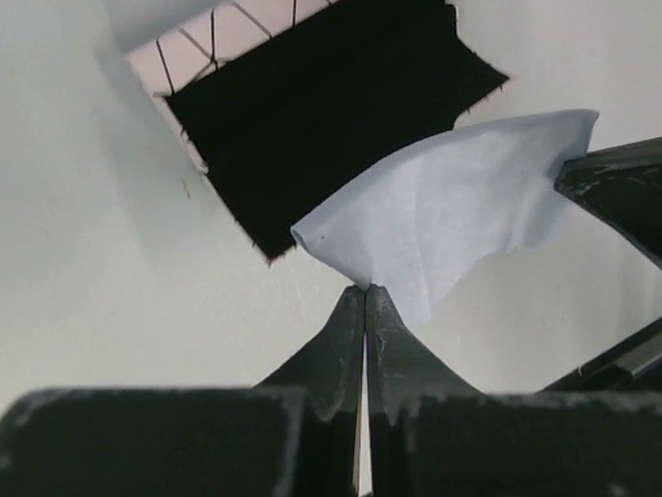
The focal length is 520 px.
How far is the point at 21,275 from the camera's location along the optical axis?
22.8 cm

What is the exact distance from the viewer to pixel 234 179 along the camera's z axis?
9.58 inches

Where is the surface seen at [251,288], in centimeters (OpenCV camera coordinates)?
(-4.1, 2.1, 27.4)

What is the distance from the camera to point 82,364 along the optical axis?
25.0cm

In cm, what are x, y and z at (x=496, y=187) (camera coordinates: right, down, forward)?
(5.6, -2.1, 17.0)

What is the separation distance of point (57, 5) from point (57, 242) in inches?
3.76

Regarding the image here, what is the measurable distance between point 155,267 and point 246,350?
6.8 centimetres

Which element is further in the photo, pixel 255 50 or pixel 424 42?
pixel 424 42

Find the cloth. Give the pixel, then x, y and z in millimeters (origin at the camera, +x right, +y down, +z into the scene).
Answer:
[452, 214], at (39, -11, 162)

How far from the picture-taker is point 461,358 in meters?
0.357

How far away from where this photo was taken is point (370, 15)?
23.4 centimetres

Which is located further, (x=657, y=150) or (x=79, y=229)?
(x=79, y=229)

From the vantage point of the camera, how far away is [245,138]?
23.5cm

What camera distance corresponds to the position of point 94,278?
0.240 metres

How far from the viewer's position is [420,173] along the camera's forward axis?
14.5cm

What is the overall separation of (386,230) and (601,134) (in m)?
0.279

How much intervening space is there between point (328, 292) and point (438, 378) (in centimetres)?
21.3

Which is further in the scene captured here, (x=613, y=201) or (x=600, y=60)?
(x=600, y=60)
